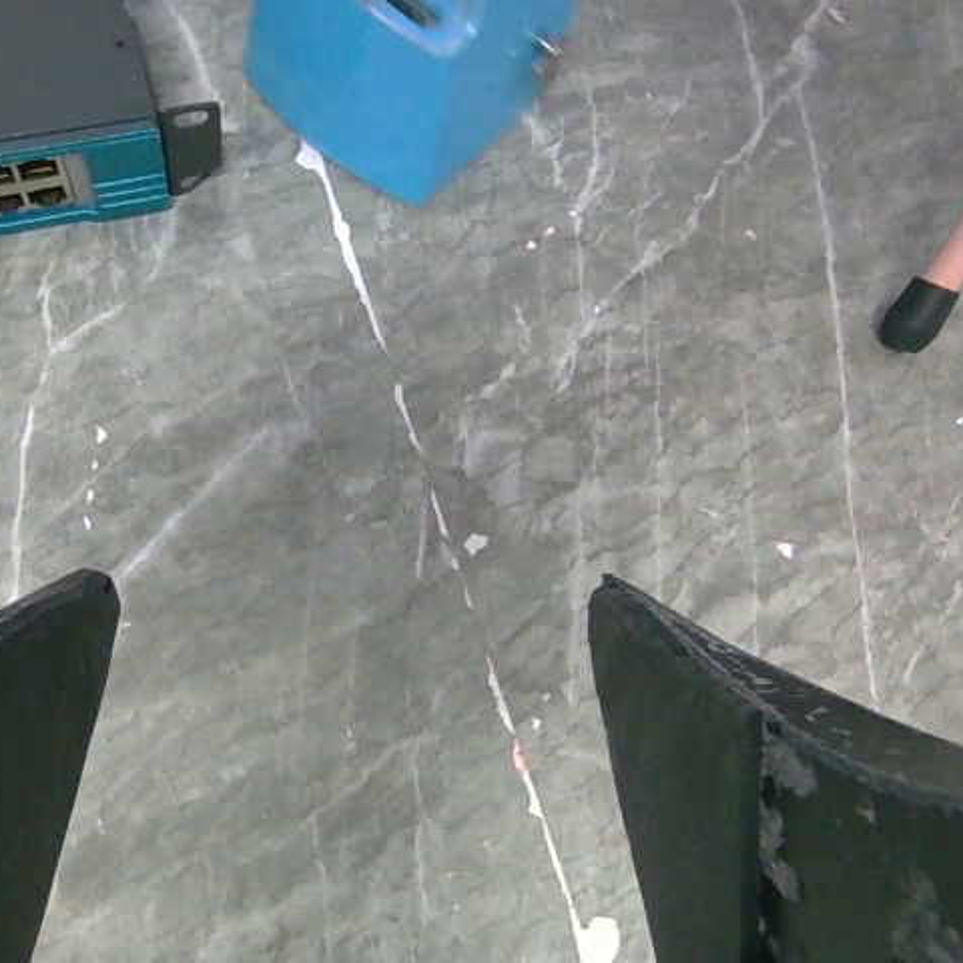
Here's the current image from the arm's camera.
### Going 12 inches along the direction the fingers point: short of the pink tripod leg still?
1) Yes
2) No
2)

### The pink tripod leg is on the left or the right of the end effector?
1) left
2) right
2)

